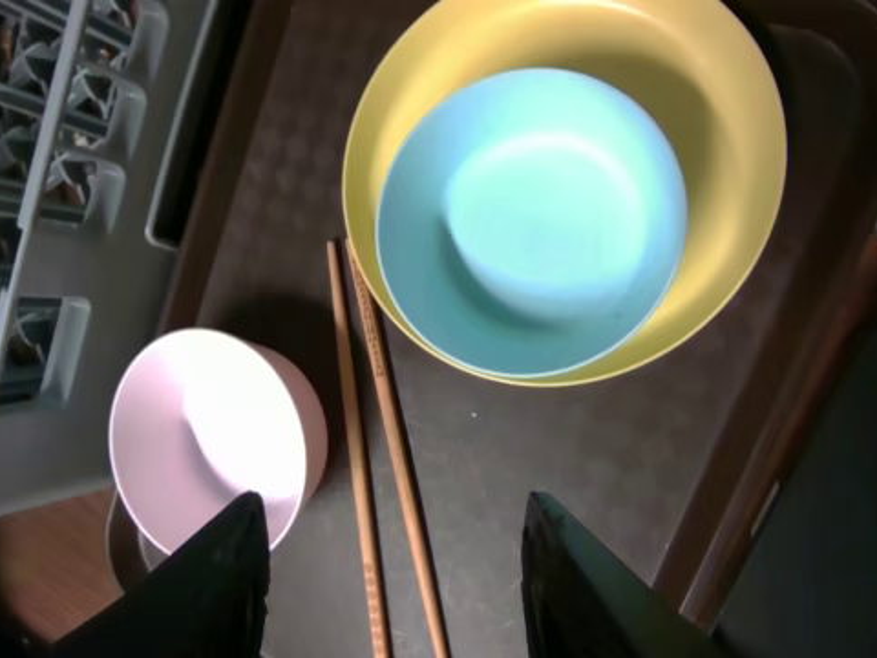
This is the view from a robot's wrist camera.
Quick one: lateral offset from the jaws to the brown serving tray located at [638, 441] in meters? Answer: right 0.111
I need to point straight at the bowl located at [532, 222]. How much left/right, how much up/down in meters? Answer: right 0.066 and up 0.001
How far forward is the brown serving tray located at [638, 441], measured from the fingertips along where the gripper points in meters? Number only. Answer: 0.147
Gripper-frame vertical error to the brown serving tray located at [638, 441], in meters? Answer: down 0.085
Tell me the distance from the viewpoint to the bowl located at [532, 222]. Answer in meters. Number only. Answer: 0.275
